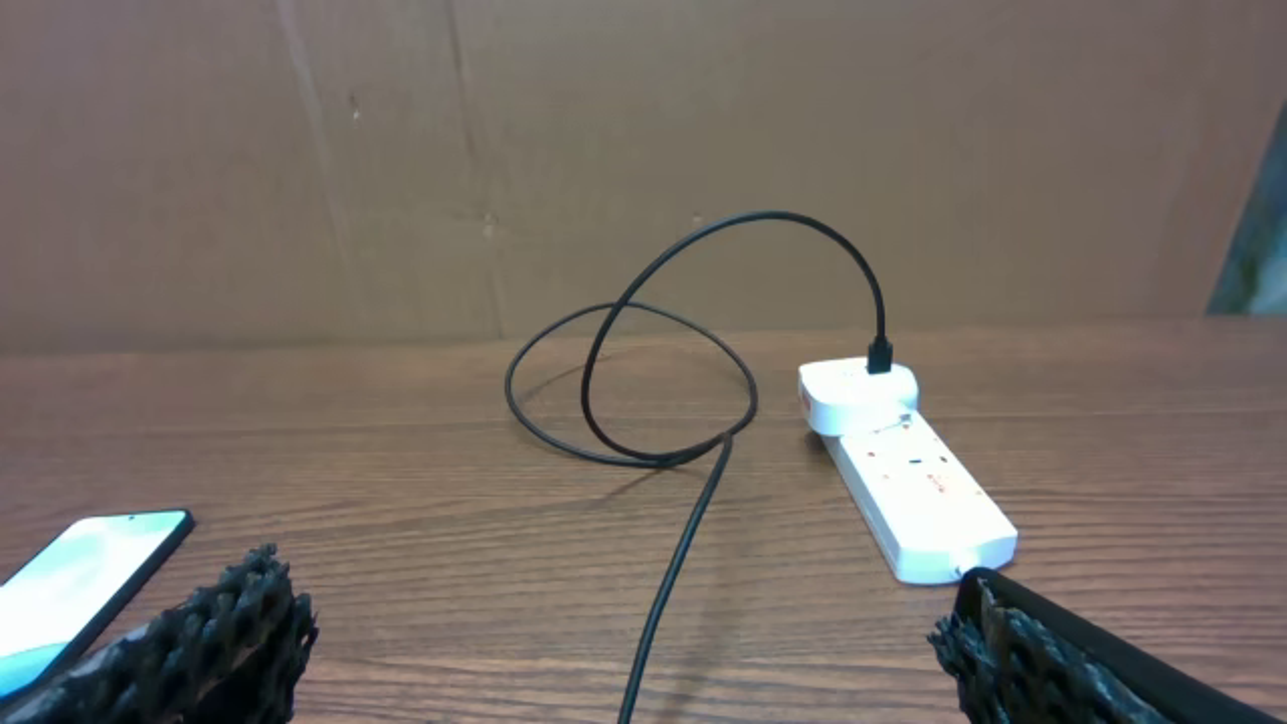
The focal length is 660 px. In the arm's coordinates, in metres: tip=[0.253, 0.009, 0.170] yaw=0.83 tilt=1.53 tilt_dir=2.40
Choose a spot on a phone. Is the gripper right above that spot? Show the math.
Phone: pixel (73, 586)
Going straight down, the gripper lands: below the picture
Offset right in the picture ≈ -0.320 m
Offset up in the picture ≈ 0.190 m
Picture right, in the arm's axes = (cos(yaw), sin(yaw)) = (cos(0.83), sin(0.83)) = (0.675, 0.738)
Picture up, in the arm's axes = (-sin(yaw), cos(yaw)) = (-0.738, 0.675)
Move = offset right × picture right + offset up × picture up = -0.320 × (0.675, 0.738) + 0.190 × (-0.738, 0.675) = (-0.356, -0.108) m
New position = tip + move = (0.253, 0.009) + (-0.356, -0.108) = (-0.103, -0.099) m
Length of the move = √((-0.356)² + (-0.108)²) = 0.372 m
Lined up (within 0.02 m)? 0.372 ≥ 0.02, so no
